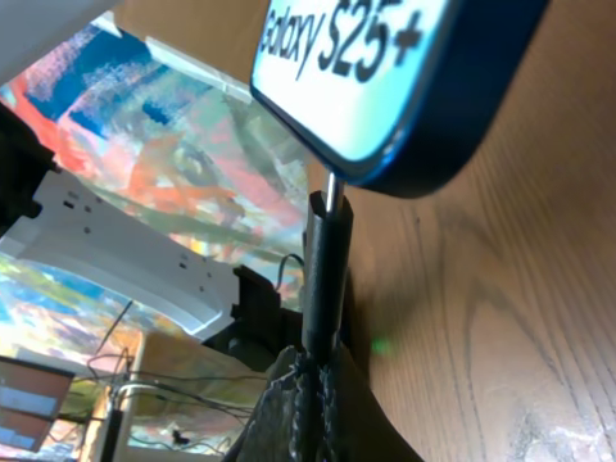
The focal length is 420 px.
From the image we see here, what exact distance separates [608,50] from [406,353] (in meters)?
0.31

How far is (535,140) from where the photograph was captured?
0.36m

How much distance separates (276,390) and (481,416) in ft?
1.00

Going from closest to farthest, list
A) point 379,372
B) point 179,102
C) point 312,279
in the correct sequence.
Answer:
point 312,279
point 379,372
point 179,102

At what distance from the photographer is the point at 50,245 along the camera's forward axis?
11.55 inches

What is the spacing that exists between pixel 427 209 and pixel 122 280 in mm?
308

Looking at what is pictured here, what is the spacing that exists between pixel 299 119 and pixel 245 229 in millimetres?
1145

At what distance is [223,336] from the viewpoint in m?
0.40

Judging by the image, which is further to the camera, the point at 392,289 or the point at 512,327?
the point at 392,289

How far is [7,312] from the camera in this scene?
1427 mm

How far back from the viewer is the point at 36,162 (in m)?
0.30

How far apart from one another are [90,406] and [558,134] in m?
2.07

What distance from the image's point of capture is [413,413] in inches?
14.89

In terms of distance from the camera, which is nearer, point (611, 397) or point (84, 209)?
point (611, 397)

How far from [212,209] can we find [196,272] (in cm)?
76.5

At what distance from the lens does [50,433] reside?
1.98 metres

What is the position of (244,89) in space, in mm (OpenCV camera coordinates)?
(-133, -297, 869)

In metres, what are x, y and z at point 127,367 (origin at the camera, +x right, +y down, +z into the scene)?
(-0.664, 0.504, 1.522)

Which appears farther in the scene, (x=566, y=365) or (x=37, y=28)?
(x=566, y=365)

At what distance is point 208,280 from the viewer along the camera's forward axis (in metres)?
0.40

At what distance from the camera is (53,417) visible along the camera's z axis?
168.9 centimetres

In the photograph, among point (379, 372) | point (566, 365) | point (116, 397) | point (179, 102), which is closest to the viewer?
point (566, 365)

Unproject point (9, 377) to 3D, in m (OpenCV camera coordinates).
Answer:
(-1.039, 0.512, 1.426)
